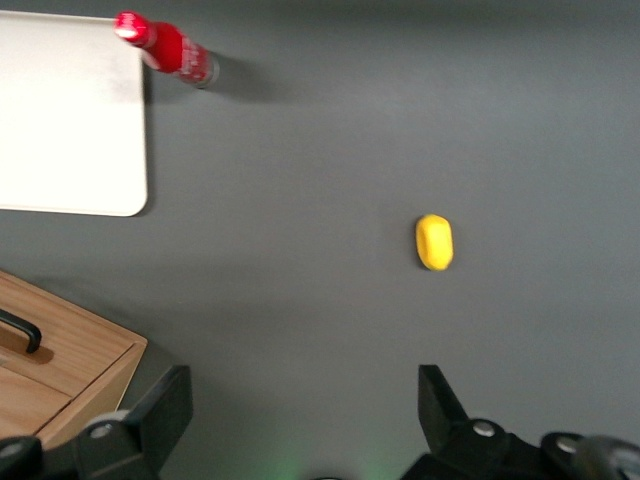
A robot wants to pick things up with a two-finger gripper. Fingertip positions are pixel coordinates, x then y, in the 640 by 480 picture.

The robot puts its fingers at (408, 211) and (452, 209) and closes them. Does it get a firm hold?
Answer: No

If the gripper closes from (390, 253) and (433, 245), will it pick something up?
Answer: No

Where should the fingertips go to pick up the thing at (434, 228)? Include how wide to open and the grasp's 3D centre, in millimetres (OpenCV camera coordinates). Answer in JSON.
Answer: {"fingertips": [[410, 242], [453, 238]], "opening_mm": 63, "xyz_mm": [157, 0, 565]}

